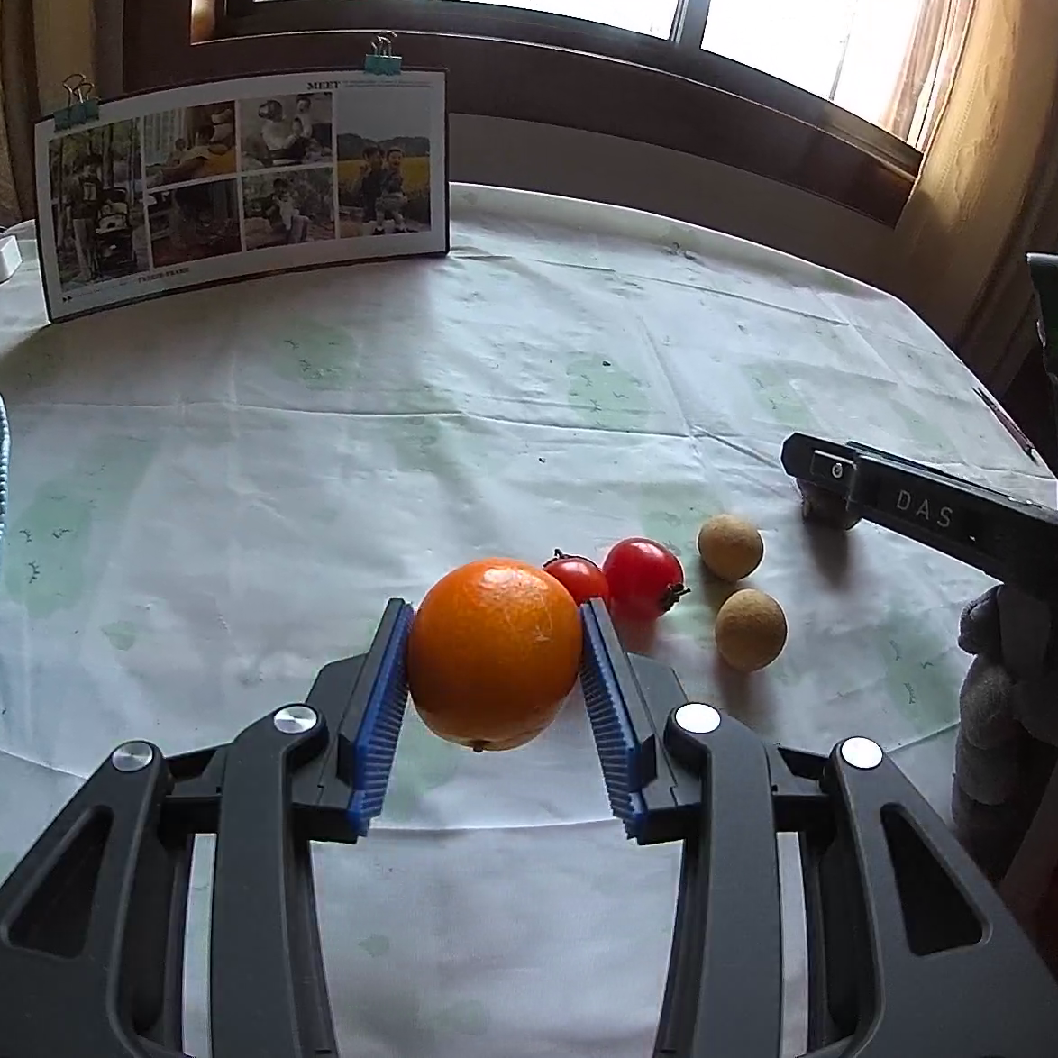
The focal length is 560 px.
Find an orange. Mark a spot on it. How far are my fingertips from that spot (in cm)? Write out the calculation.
Where the fingertips would meet: at (491, 622), depth ≈ 13.1 cm
Orange: at (495, 644), depth ≈ 9.9 cm
Ahead = object depth − fingertip depth = 9.9 − 13.1 = -3.2 cm
Right of the fingertips ≈ 0.1 cm
Down from the fingertips ≈ -0.4 cm
Straight-line distance = √(ahead² + right² + down²) = √((-3.2)² + 0.1² + (-0.4)²) = 3.2 cm
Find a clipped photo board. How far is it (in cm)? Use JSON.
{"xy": [250, 177], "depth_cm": 29.8}
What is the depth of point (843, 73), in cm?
69.2
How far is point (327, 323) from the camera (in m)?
0.299
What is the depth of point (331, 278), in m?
0.339
